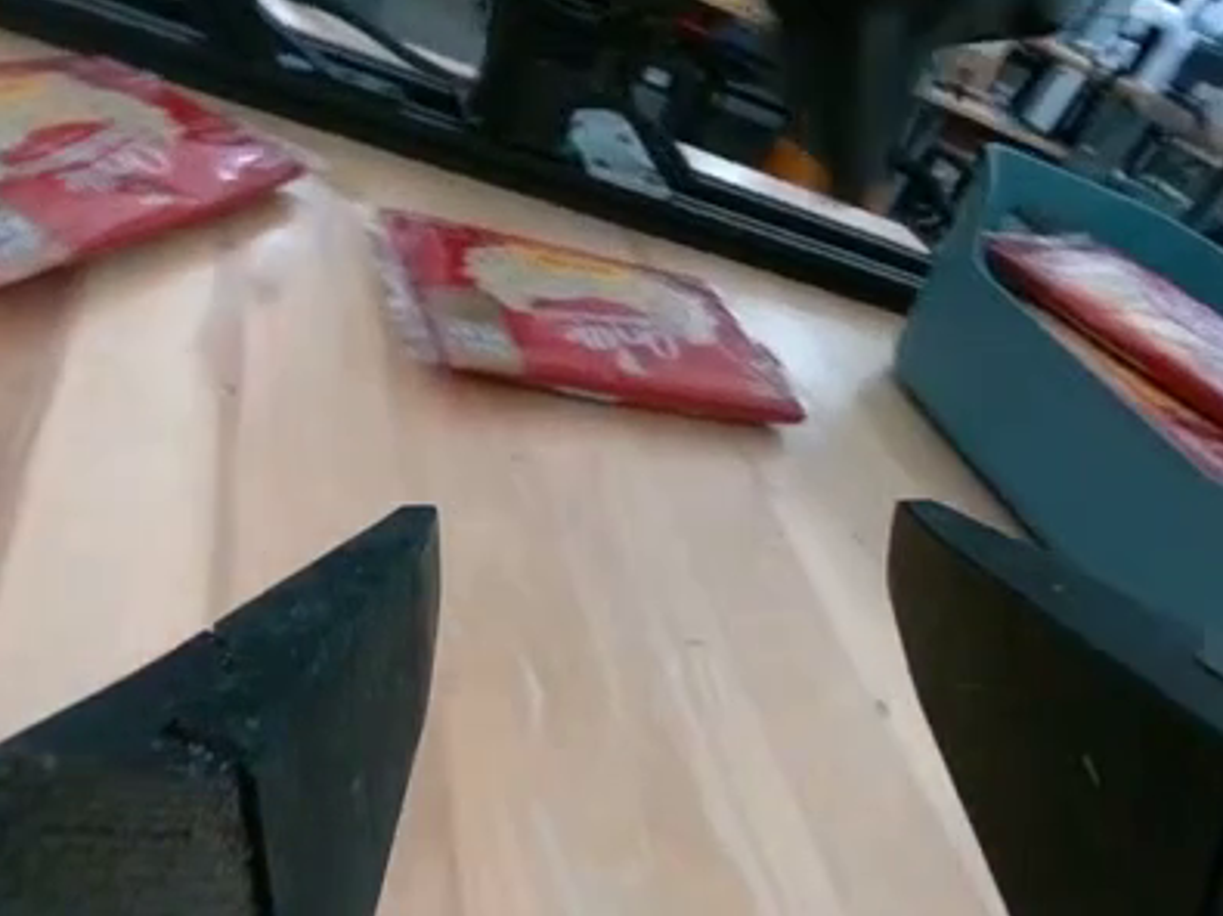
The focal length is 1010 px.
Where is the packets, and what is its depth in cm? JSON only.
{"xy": [577, 301], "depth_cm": 38.6}
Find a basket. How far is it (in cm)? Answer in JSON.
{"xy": [1209, 505], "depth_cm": 35.0}
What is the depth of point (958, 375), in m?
0.464
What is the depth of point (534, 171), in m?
0.487
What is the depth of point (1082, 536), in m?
0.397
